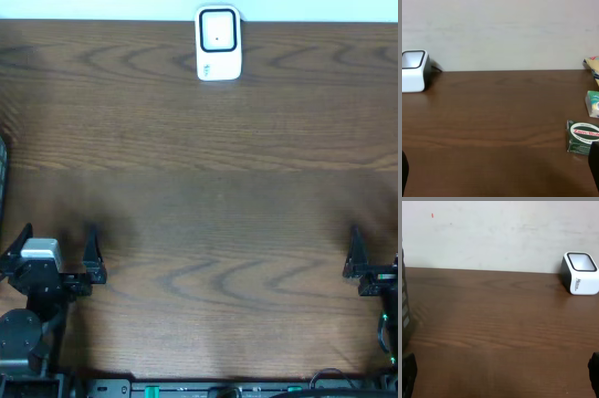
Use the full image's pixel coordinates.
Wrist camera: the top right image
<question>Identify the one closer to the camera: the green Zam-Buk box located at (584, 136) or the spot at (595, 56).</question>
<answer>green Zam-Buk box located at (584, 136)</answer>
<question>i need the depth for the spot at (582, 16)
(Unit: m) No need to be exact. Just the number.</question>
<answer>0.54</answer>
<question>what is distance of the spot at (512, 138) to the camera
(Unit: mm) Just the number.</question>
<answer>343</answer>
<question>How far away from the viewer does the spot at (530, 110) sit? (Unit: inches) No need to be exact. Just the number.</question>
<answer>17</answer>
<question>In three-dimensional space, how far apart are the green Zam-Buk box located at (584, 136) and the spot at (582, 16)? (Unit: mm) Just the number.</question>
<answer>401</answer>
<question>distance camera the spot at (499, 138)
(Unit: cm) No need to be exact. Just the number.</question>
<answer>34</answer>
